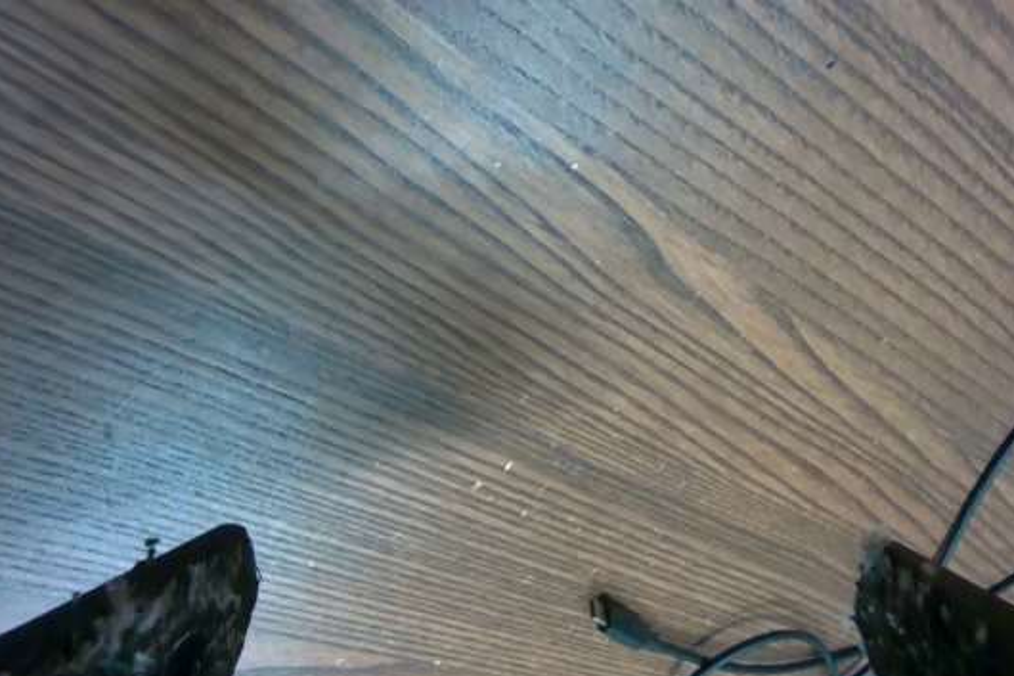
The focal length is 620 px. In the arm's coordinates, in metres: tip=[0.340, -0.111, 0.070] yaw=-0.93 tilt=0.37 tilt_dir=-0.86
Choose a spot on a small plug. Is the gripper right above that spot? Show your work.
Small plug: at (615, 619)
Where the gripper would land: (450, 354)
Error right in the image ≈ 0.054 m
Error up in the image ≈ -0.117 m
Image right, in the arm's axes = (cos(yaw), sin(yaw)) = (cos(-0.93), sin(-0.93)) = (0.598, -0.802)
Image up, in the arm's axes = (-sin(yaw), cos(yaw)) = (0.802, 0.598)
Move = error right * image right + error up * image up = 0.054 * (0.598, -0.802) + (-0.117) * (0.802, 0.598) = (-0.062, -0.113) m
New position = tip + move = (0.340, -0.111) + (-0.062, -0.113) = (0.278, -0.224) m
Distance to move = sqrt((-0.062)^2 + (-0.113)^2) = 0.129 m
Lined up (within 0.02 m)? 0.129 >= 0.02, so no
